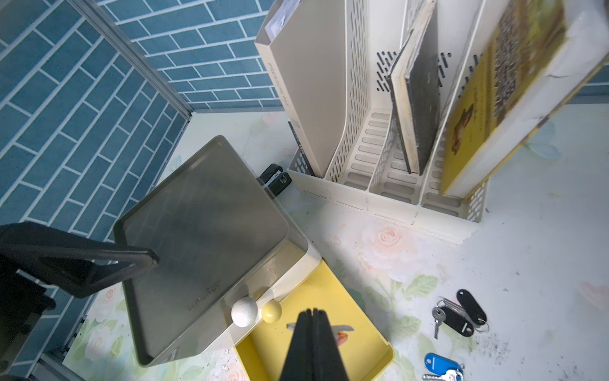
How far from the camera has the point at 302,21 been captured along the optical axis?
22.8cm

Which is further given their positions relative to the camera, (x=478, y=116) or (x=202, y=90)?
(x=202, y=90)

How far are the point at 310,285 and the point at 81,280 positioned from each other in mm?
313

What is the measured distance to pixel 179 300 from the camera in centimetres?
23.6

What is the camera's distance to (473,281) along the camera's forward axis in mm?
348

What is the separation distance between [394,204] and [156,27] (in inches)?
26.75

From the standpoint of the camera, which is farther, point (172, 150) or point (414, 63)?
point (172, 150)

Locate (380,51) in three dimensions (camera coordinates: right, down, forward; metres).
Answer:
(0.141, -0.261, 0.411)

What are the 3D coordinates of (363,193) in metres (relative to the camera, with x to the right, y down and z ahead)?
(0.095, -0.005, 0.364)

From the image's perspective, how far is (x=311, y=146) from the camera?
33.1 centimetres

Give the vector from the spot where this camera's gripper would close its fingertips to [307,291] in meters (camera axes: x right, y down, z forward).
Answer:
(0.000, 0.115, 0.307)

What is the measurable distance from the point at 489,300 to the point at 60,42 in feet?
3.24

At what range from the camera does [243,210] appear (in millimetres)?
262

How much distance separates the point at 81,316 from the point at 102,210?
0.26 metres

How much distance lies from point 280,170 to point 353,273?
0.877 feet

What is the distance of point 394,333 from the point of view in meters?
0.35

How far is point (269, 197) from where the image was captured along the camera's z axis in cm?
26.1

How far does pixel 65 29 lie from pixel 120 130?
220 mm

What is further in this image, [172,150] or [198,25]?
[172,150]

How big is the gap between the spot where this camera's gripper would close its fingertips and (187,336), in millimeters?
201

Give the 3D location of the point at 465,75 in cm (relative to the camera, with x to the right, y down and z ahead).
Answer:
(28.5, -20.4, 38.4)

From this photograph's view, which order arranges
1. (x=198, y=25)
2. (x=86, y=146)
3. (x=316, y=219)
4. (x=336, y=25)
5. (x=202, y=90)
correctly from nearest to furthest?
1. (x=336, y=25)
2. (x=316, y=219)
3. (x=198, y=25)
4. (x=86, y=146)
5. (x=202, y=90)

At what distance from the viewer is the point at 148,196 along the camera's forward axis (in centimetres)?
31.1

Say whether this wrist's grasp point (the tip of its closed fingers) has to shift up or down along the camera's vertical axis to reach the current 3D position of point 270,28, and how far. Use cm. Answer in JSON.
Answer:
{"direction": "up", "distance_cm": 20.5}

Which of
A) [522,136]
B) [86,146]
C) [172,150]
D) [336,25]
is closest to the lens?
[522,136]

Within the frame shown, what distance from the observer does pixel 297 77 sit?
25.1cm

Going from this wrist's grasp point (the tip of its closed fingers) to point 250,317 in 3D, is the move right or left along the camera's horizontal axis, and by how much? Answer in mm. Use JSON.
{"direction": "left", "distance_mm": 63}
